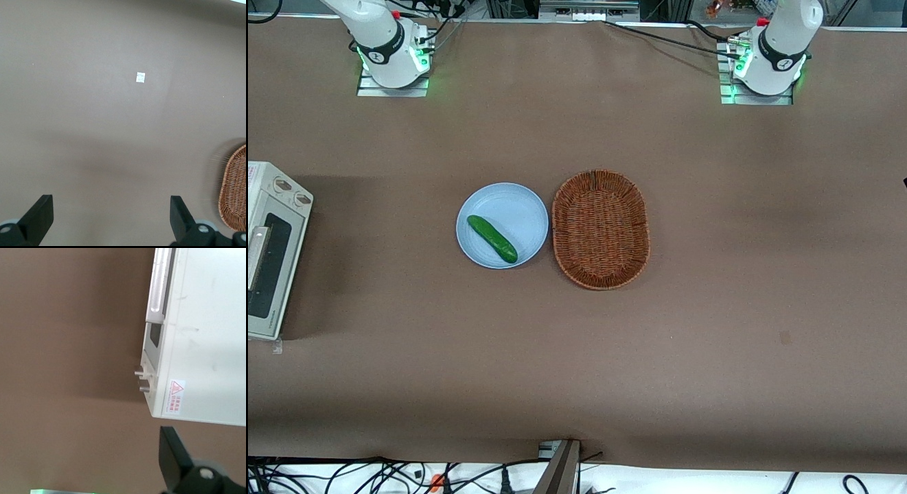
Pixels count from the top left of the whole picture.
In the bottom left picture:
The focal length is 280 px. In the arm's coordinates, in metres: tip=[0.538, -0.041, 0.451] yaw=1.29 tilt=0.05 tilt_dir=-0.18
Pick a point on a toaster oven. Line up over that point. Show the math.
Toaster oven: pixel (235, 293)
Spot straight below the gripper: (94, 316)
Offset right in the image ≈ 0.197 m
Offset up in the image ≈ 0.057 m
Image right, in the arm's axes = (cos(yaw), sin(yaw)) = (cos(1.29), sin(1.29)) = (0.277, 0.961)
Image up, in the arm's axes = (-sin(yaw), cos(yaw)) = (-0.961, 0.277)
Move = offset right * image right + offset up * image up = 0.197 * (0.277, 0.961) + 0.057 * (-0.961, 0.277) = (0.000, 0.205) m
Goal = tip + move = (0.538, -0.041) + (0.000, 0.205) = (0.538, 0.164) m
Length of the move = sqrt(0.000^2 + 0.205^2) = 0.205 m
Lined up before the move (within 0.02 m)? 0.205 >= 0.02, so no
